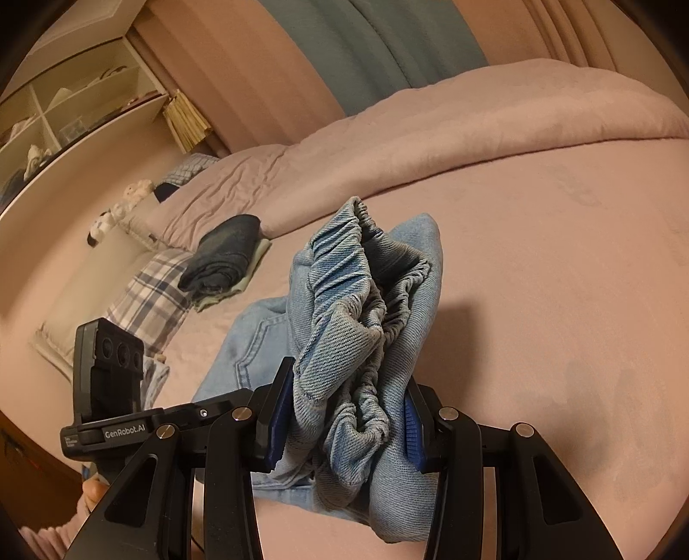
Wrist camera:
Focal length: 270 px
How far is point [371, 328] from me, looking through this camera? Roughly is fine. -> about 9 cm
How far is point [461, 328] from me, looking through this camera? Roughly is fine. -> about 20 cm
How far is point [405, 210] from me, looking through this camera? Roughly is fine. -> about 39 cm
